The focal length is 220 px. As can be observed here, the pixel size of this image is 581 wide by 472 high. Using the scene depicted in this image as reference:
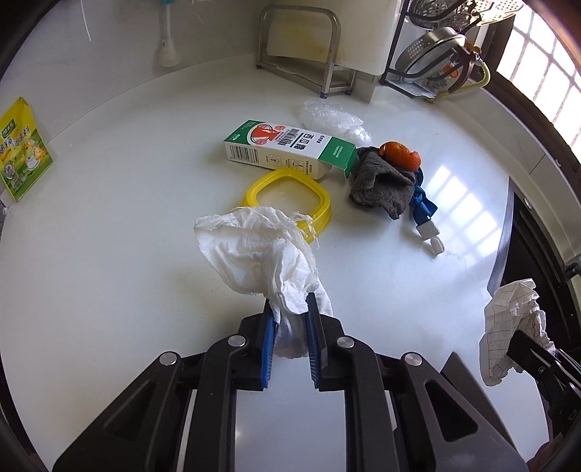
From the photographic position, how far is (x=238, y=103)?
29.0 cm

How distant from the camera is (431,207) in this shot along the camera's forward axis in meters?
0.20

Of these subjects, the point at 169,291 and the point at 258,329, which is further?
the point at 169,291

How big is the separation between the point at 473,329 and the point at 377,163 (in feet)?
0.61

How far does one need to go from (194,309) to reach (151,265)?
0.05m

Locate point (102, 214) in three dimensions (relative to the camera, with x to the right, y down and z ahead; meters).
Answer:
(-0.197, -0.030, 0.170)

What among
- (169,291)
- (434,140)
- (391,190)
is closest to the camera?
(169,291)

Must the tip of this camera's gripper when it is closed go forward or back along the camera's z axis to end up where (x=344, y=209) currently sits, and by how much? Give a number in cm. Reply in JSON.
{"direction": "forward", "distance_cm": 7.0}

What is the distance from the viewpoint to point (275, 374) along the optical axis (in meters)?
0.13

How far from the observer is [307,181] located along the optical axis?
188 millimetres

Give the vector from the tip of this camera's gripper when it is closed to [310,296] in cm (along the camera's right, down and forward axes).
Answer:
(1.0, -0.8, -1.9)

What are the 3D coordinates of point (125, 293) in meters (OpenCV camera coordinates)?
(-0.132, 0.040, 0.139)

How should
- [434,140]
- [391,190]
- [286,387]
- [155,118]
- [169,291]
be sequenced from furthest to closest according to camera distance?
[434,140] > [155,118] > [391,190] > [169,291] > [286,387]

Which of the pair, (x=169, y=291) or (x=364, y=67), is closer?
(x=169, y=291)

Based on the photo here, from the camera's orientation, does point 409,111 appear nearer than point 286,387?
No

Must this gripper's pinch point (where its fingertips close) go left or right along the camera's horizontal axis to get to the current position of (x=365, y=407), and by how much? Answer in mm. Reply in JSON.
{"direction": "right", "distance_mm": 21}

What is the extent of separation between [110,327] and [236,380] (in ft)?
0.45

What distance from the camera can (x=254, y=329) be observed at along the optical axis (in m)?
0.09

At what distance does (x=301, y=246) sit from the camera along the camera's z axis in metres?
0.12

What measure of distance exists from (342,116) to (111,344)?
0.32 m

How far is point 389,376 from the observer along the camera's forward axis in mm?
65

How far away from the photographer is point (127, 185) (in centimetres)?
19.1

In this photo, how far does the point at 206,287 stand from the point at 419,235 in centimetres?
20.1

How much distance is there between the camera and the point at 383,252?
18.2 cm

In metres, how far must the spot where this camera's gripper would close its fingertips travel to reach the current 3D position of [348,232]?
0.09

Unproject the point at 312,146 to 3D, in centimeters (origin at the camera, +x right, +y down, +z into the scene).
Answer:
(2.0, -8.9, 19.0)
